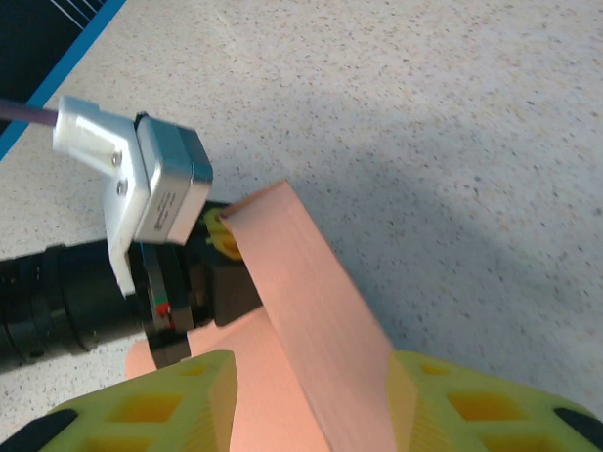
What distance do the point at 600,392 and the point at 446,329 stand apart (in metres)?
0.080

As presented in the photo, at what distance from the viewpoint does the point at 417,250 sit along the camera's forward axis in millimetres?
262

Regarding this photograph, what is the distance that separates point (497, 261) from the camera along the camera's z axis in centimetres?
24.0

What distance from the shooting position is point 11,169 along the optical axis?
534mm

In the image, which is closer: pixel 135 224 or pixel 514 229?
pixel 135 224

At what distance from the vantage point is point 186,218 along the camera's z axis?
162 mm

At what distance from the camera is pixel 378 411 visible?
0.441 ft

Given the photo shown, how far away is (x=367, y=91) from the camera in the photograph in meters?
0.335

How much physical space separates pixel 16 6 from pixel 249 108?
18.31 inches

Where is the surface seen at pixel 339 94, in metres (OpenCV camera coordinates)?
(0.035, -0.120, 0.346)

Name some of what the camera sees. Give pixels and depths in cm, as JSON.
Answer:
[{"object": "slanted panel", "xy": [304, 293], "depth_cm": 16.7}]

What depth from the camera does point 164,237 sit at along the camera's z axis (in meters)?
0.165

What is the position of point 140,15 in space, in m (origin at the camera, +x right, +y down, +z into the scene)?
(-0.238, -0.312, 0.564)

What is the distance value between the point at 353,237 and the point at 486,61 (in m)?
0.176

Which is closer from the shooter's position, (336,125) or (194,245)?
(194,245)

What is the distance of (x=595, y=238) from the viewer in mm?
223

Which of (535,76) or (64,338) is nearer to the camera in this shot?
(64,338)

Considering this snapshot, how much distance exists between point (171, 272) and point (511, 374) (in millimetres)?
194
